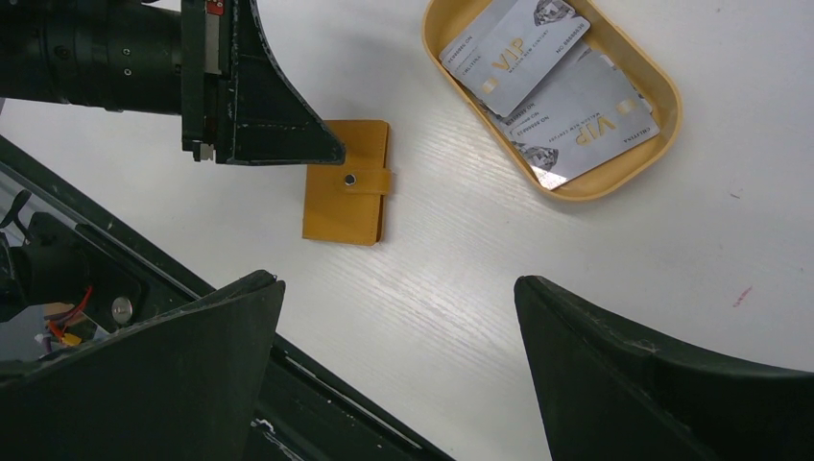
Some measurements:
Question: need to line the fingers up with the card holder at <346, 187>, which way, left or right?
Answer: Left

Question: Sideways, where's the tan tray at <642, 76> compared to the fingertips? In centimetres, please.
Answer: 16.1 cm to the right

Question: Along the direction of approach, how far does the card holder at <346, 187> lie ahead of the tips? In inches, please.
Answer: Around 6.4 in

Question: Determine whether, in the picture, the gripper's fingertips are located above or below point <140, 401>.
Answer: Above

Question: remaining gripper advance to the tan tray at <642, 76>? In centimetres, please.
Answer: Around 17.1 cm

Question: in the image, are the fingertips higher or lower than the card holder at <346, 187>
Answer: Lower

